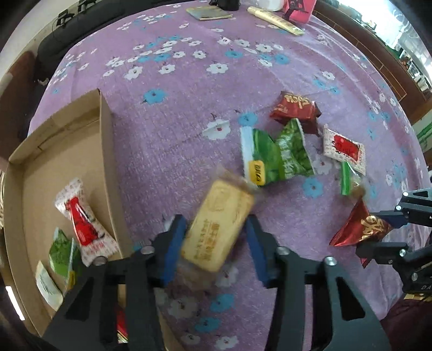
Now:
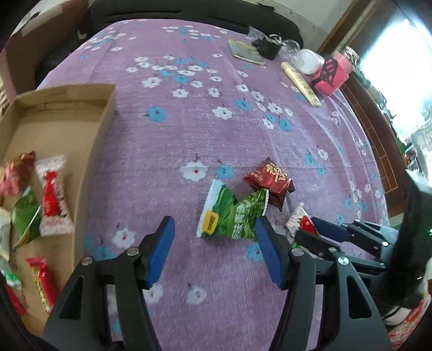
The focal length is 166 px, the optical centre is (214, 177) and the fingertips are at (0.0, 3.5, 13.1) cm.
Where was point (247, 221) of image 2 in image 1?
[293, 157]
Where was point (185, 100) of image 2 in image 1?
[176, 72]
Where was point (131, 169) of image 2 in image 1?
[152, 156]
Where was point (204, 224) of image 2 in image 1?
[252, 177]
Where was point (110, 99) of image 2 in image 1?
[100, 103]
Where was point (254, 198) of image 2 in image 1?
[289, 130]
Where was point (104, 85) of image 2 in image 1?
[90, 93]
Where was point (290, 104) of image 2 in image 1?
[276, 40]
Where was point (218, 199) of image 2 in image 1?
[255, 145]
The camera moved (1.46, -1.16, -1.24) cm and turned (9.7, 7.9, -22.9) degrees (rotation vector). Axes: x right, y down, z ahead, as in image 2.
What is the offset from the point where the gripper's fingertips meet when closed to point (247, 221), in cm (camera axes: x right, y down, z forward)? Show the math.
Match in image 1: (293, 157)
Lens distortion: too large to triangulate
Estimated depth ≈ 13.3 cm
Right of the camera ≈ 2.8 cm
Down from the camera ≈ 3.7 cm
From the fingertips = (right, down, depth) - fingertips = (2.8, 3.7, 13.3) - (0.0, 3.5, 13.1) = (2.8, 0.2, 0.2) cm
Between the fingers? maybe
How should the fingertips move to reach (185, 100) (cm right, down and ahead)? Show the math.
Match in image 1: (176, 72)
Lens distortion: too large to triangulate
Estimated depth ≈ 20.1 cm
Right of the camera ≈ -3.8 cm
Down from the camera ≈ -10.3 cm
From the fingertips = (right, down, depth) - fingertips = (-3.8, -10.3, 20.1) - (0.0, 3.5, 13.1) = (-3.8, -13.8, 7.0) cm
Between the fingers? no
